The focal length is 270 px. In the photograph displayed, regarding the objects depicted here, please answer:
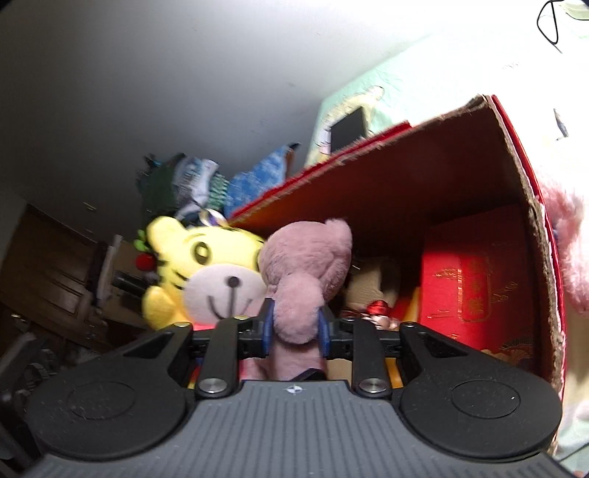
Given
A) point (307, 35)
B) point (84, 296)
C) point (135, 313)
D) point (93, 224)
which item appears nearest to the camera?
point (307, 35)

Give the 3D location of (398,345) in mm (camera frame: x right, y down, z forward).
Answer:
(35, 36, 83)

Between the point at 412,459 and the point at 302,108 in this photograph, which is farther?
the point at 302,108

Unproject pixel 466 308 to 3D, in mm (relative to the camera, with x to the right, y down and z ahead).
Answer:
(107, 44, 144)

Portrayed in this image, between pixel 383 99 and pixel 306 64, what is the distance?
210 mm

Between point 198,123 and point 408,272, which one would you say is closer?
point 408,272

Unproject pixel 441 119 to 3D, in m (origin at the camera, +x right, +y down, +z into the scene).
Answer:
(0.075, -0.062, 0.118)

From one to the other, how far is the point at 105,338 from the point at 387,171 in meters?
2.61

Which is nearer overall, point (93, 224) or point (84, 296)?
point (93, 224)

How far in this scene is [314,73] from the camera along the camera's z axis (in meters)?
0.51

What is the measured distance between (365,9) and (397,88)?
0.18m

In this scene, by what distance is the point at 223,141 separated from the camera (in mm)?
747

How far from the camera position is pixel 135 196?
1.13 metres

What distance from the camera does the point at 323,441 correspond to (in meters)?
0.04

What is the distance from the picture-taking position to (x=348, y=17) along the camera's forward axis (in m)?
0.38

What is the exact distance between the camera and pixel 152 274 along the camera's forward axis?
0.91 meters

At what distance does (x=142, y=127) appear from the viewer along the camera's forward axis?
72.4 centimetres

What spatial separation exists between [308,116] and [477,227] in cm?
55.5

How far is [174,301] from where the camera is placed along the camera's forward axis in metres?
0.19

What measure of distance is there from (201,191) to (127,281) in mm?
453

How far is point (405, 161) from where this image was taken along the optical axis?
0.15m

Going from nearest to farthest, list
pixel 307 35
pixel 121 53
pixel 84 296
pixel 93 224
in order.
pixel 307 35 → pixel 121 53 → pixel 93 224 → pixel 84 296

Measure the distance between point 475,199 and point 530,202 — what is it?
0.326ft
